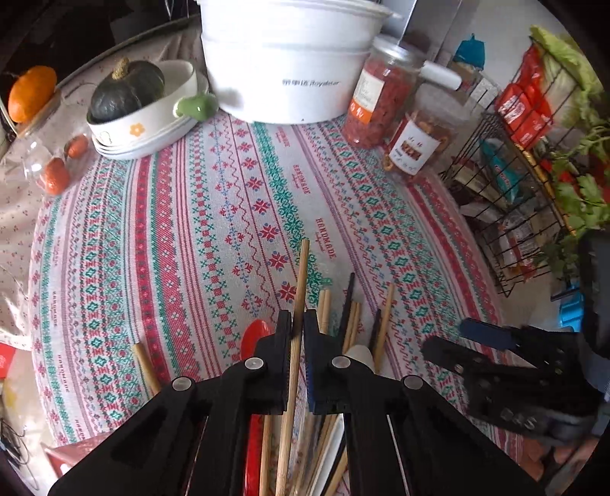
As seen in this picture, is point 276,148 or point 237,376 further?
point 276,148

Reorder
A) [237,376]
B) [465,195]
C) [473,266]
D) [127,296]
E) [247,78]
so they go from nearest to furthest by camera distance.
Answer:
1. [237,376]
2. [127,296]
3. [247,78]
4. [473,266]
5. [465,195]

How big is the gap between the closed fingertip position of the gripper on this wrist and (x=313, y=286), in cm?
7.4

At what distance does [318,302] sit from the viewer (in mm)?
196

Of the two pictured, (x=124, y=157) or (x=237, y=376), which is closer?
(x=237, y=376)

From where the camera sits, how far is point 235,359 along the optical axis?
0.561 feet

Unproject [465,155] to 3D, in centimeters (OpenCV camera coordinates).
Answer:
(35.0, -21.4, 36.4)

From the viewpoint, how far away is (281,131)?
26.9cm

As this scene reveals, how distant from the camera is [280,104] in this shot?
22.9 cm

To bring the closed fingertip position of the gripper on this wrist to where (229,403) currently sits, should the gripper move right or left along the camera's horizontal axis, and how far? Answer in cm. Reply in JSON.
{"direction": "left", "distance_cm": 2.0}

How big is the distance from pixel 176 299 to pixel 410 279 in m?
0.22

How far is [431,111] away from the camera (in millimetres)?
163

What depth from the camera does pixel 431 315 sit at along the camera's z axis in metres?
0.20

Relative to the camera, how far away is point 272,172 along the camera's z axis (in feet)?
0.80

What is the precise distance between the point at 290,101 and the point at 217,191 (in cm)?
13.3

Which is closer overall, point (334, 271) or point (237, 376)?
point (237, 376)

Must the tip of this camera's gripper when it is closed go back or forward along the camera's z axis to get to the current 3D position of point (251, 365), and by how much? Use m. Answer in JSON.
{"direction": "back", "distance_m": 0.056}

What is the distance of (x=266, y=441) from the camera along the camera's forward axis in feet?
0.47

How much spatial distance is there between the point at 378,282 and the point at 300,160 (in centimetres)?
15.9

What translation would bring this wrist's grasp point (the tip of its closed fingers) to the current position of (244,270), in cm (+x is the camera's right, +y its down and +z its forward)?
(-4.6, -2.3, 6.9)

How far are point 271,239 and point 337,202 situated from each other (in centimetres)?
8.1

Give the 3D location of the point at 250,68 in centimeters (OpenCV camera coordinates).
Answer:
(-5.0, -20.0, 18.4)

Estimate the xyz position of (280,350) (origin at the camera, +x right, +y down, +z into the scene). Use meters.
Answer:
(-0.007, 0.036, 0.085)

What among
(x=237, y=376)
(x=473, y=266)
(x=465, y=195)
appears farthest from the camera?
(x=465, y=195)

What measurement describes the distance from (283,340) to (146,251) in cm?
17.6

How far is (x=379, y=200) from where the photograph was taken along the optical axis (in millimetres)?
247

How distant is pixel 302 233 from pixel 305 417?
0.534 feet
